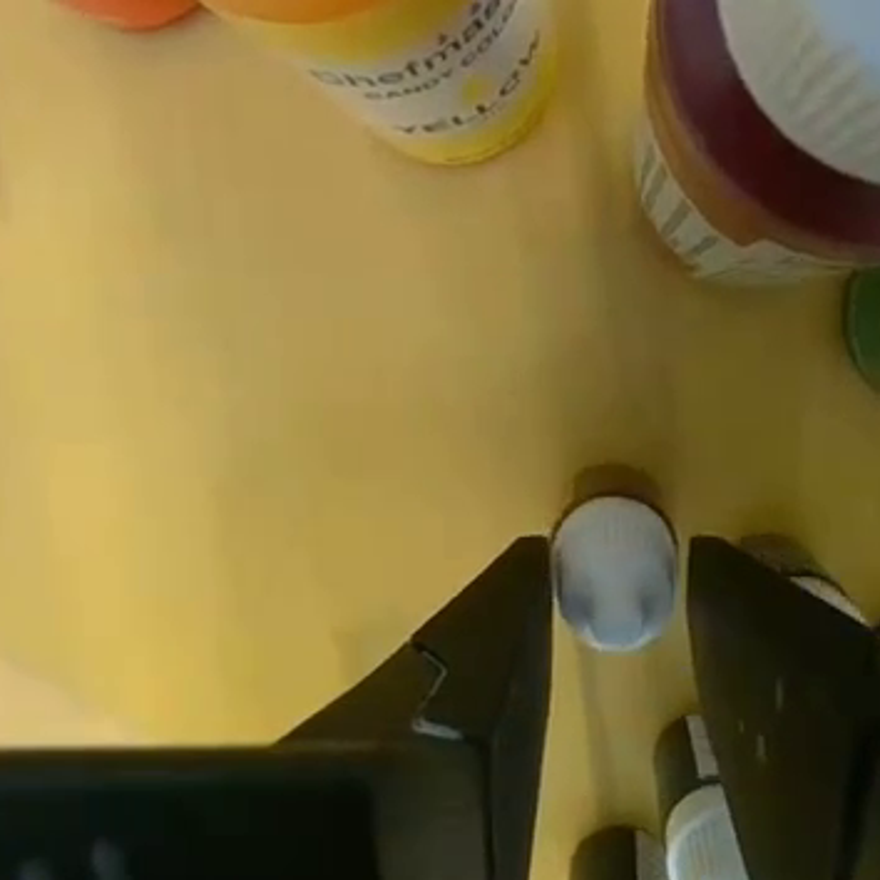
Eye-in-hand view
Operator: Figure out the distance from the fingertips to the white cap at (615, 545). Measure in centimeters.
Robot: 1.0 centimeters.
